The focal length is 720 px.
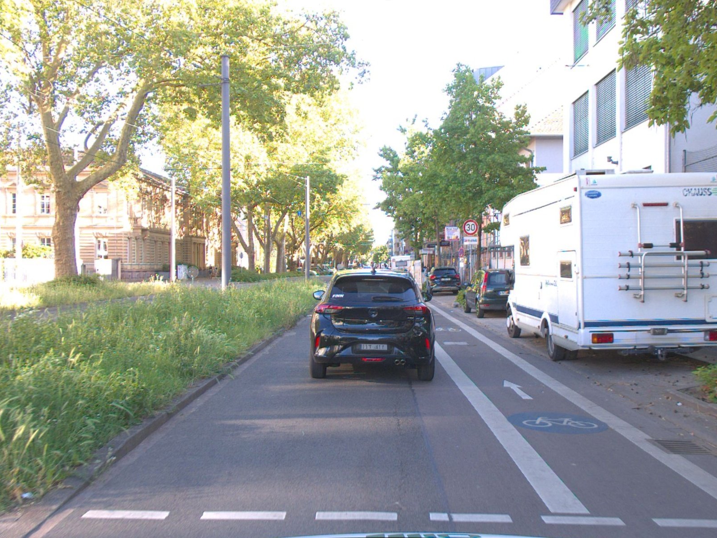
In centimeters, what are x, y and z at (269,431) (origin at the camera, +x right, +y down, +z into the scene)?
(-86, 150, 708)

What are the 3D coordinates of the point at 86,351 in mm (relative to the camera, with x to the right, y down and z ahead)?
(-3169, 914, 8574)

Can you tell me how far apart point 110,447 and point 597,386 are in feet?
22.1

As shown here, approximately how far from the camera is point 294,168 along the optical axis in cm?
7984

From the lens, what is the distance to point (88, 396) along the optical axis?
651 centimetres

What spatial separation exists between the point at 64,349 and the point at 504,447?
5144mm

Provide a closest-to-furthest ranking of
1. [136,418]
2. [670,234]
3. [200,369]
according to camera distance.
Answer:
[136,418] < [200,369] < [670,234]

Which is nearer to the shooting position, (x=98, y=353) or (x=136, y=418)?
(x=136, y=418)

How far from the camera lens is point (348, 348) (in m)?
8.91

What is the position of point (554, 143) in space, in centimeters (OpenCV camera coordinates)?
(1021, -622, 3736)

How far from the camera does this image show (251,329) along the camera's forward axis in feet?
47.1

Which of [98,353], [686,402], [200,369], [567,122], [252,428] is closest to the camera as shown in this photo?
[252,428]

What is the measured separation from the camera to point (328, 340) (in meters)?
9.00

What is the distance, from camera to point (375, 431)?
7098 mm

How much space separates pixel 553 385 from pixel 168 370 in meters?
5.23

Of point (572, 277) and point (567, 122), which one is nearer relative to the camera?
point (572, 277)

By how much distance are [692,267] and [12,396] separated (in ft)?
28.4

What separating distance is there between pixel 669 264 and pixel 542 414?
3512mm

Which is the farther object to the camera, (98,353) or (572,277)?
(572,277)

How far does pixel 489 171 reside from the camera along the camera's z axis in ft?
89.7

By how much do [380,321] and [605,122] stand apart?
20658 millimetres

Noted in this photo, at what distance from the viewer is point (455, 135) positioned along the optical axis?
28.6 meters

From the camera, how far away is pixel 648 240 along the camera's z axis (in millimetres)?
10152
